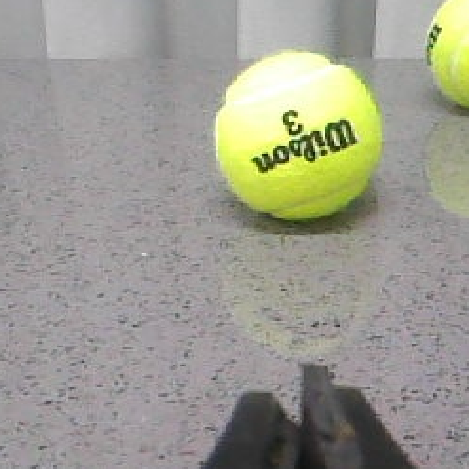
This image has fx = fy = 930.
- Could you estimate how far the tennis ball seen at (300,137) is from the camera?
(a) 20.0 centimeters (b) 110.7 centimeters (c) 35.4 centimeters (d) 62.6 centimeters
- c
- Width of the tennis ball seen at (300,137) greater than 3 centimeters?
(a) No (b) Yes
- b
